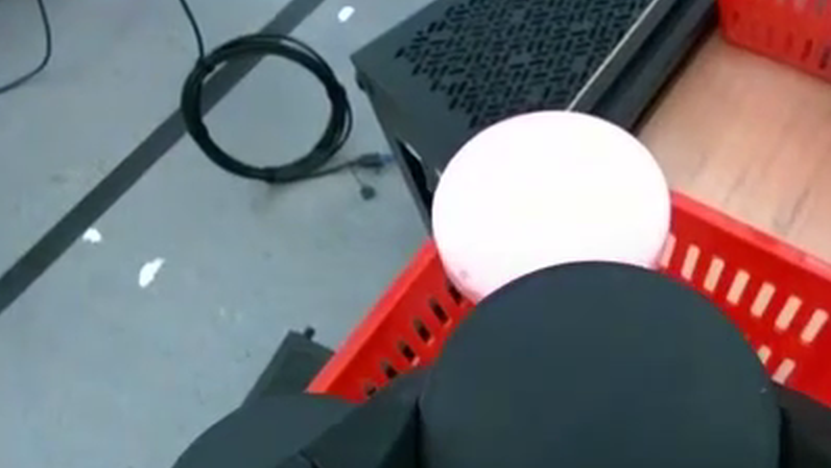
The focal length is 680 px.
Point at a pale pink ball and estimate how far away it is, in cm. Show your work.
Pixel: (552, 203)
Endpoints: (430, 220), (663, 175)
Apparent span = √((663 - 430)² + (220 - 175)²) = 237 px
Physical span ≈ 4.4 cm
Distance = focal length · physical span / apparent span = 680 · 4.4 / 237 = 12.6 cm
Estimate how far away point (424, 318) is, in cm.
17.6
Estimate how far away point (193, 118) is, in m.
1.312
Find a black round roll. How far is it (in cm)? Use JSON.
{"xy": [600, 443], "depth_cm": 8.2}
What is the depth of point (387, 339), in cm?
17.0
